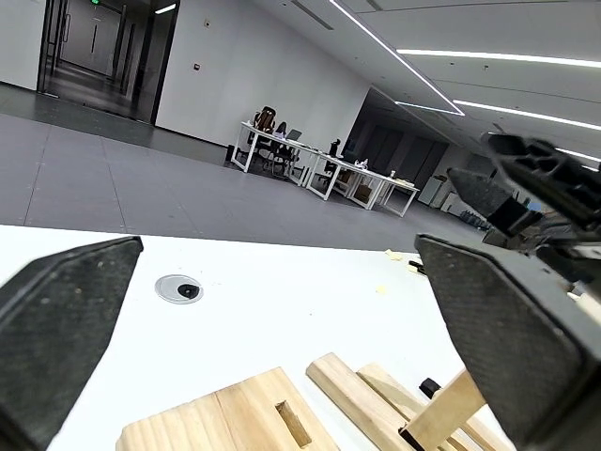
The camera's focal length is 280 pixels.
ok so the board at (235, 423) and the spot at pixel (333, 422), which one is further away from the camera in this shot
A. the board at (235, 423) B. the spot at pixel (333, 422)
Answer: B. the spot at pixel (333, 422)
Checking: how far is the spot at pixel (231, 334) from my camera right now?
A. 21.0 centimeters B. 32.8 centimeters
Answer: B. 32.8 centimeters
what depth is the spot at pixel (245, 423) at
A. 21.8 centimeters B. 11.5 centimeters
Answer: A. 21.8 centimeters
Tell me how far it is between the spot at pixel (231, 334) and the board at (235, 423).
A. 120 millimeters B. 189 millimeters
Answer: A. 120 millimeters
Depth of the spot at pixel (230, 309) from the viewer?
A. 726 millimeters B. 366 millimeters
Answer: B. 366 millimeters
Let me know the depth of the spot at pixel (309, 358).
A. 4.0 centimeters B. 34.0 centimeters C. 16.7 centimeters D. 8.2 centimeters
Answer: B. 34.0 centimeters
